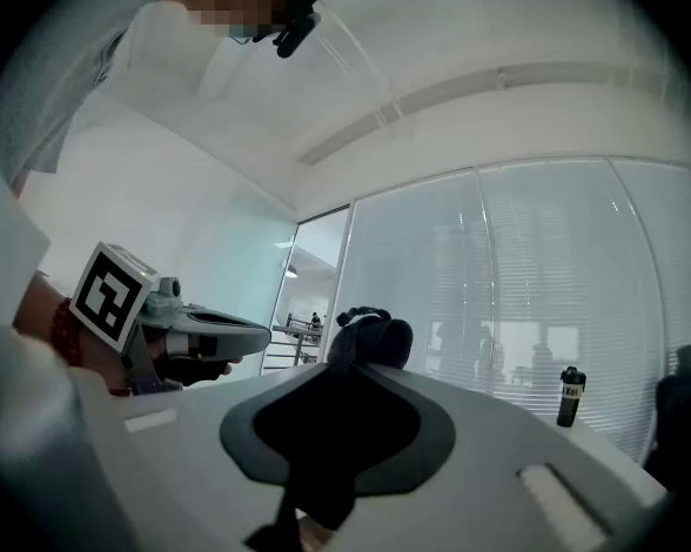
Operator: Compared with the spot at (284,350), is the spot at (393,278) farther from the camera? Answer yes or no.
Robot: No.
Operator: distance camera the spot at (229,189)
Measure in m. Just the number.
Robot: 1.66
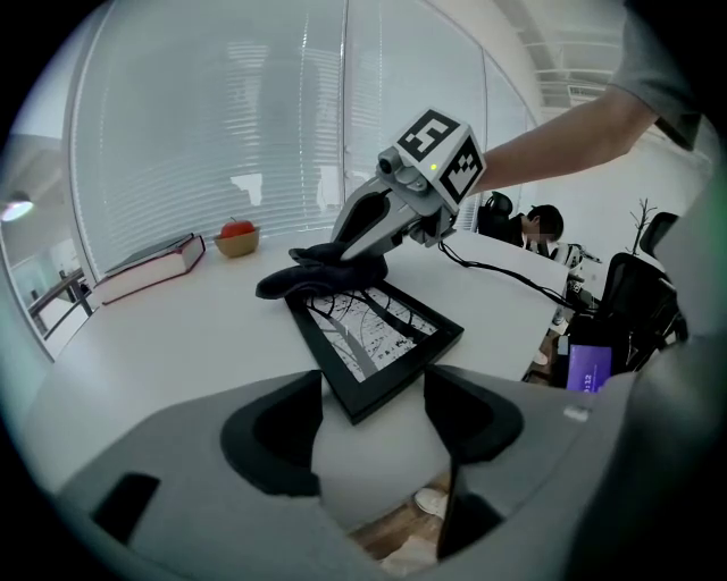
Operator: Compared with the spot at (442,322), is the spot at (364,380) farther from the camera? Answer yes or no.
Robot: No.
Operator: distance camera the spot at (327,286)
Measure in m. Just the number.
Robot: 0.18
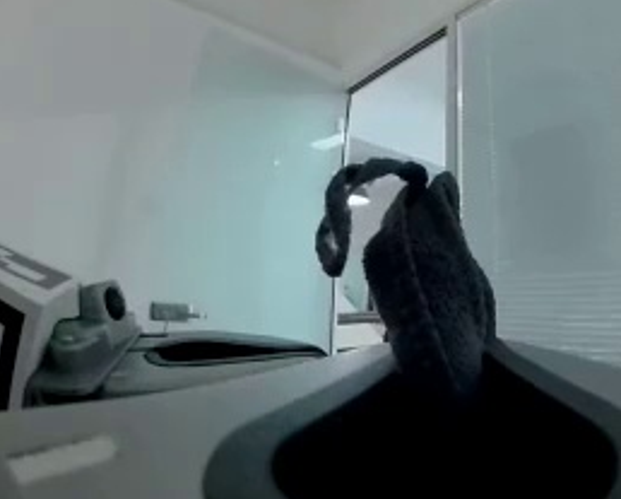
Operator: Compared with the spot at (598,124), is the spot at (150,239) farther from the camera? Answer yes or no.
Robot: Yes.
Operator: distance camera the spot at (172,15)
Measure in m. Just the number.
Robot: 1.82
